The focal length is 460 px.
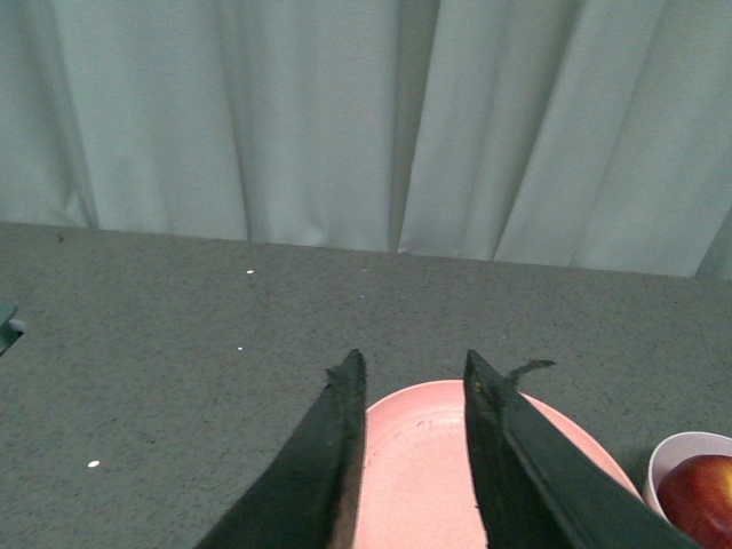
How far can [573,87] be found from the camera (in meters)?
0.46

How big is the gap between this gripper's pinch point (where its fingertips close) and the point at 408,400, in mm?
290

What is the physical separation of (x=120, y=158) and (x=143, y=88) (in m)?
0.10

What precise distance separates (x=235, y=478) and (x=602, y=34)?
1.696ft

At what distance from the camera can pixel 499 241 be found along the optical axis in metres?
0.60

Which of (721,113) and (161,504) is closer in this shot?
(161,504)

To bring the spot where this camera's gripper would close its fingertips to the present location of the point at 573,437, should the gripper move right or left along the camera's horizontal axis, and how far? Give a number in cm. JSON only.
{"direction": "right", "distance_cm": 15.6}

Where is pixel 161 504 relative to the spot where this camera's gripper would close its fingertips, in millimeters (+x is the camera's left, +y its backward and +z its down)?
(159, -229, 145)

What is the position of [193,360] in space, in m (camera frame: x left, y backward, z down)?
(0.168, -0.446, 0.078)

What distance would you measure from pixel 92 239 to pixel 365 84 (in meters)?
0.42

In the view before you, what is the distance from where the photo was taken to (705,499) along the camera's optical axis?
0.959ft

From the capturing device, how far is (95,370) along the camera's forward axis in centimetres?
43.3

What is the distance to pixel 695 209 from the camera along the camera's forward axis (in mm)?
546

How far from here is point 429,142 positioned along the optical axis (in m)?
0.52

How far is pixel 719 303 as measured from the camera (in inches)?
22.18

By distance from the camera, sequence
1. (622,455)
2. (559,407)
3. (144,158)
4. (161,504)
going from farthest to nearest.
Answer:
(144,158) > (559,407) > (622,455) > (161,504)

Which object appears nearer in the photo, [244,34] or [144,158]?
[244,34]

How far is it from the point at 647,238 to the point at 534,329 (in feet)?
0.70

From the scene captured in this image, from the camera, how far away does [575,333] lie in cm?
50.5

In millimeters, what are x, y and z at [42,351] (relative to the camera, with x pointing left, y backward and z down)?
(321, -450, 70)

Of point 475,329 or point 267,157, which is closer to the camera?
point 475,329

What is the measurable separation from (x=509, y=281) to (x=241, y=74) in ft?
1.32

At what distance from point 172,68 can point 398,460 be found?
0.47 meters

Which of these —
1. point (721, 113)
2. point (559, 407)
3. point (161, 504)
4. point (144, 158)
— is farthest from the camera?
point (144, 158)

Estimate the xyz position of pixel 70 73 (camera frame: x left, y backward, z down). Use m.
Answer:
(0.335, -0.514, -0.236)

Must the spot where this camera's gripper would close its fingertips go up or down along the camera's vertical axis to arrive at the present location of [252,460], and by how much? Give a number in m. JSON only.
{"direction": "down", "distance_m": 0.124}

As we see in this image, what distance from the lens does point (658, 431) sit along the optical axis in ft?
1.32
